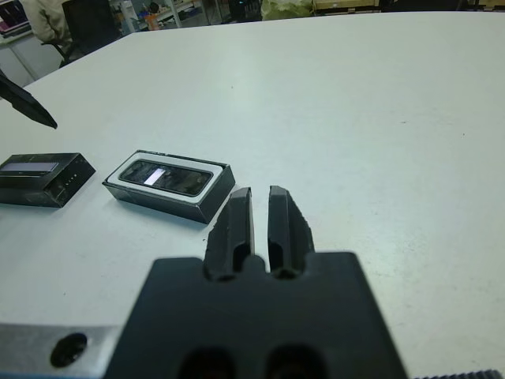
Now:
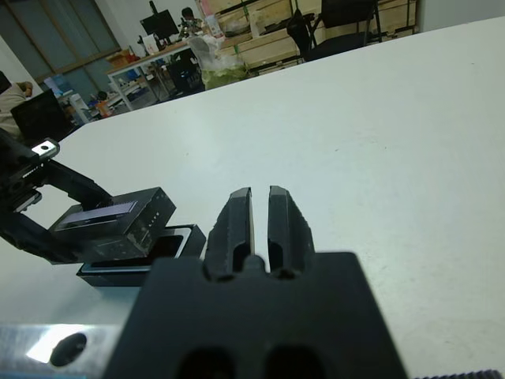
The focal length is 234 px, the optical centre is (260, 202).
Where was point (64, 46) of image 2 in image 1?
out of view
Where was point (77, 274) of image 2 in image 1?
[103, 183]
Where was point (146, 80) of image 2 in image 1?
[201, 0]
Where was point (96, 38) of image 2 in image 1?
out of view
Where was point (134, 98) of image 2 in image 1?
[185, 17]
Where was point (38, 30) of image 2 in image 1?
out of view
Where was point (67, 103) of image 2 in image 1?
[118, 9]
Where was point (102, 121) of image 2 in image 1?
[147, 33]
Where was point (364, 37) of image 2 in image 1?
[458, 4]
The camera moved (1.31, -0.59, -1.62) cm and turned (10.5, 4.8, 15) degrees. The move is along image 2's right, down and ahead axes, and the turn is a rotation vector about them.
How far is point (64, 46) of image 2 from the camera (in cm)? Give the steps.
In image 1: out of view, so can't triangulate
Depth by eye ≈ 370.8 cm
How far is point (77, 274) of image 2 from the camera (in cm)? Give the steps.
In image 1: (103, 183)
Lens distortion: small
Corrected for the turn = (103, 183) rotated by (-10.5, -4.8, -15) degrees = (76, 273)
Parallax in x = 76 - 77 = -1 px, too small to triangulate
Depth by eye ≈ 20.6 cm
